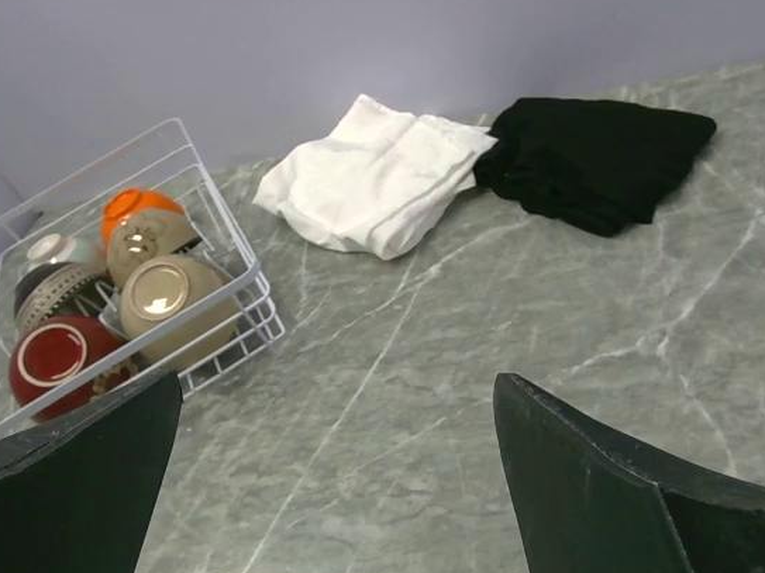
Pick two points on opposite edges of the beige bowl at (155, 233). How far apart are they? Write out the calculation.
Actual size ~ 9.4 cm
Edge pixels: (108, 262), (186, 218)
Apparent size = sqrt((186 - 108)**2 + (262 - 218)**2) = 90 px
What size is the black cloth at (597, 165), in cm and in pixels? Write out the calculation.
Actual size ~ 18.5 cm
Edge pixels: (491, 148), (682, 180)
Apparent size = sqrt((682 - 491)**2 + (180 - 148)**2) = 194 px
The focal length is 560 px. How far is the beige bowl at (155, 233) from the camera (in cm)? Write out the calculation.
Distance = focal length * actual size / apparent size = 560 * 9.4 / 90 = 58.5 cm
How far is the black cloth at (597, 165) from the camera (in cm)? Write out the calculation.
Distance = focal length * actual size / apparent size = 560 * 18.5 / 194 = 53.4 cm
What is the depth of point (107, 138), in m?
0.862
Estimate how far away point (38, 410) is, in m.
0.448
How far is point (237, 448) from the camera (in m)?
0.494
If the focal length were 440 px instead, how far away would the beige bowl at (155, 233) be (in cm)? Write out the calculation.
Distance = focal length * actual size / apparent size = 440 * 9.4 / 90 = 46.0 cm
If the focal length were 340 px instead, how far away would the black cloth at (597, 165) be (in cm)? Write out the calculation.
Distance = focal length * actual size / apparent size = 340 * 18.5 / 194 = 32.4 cm
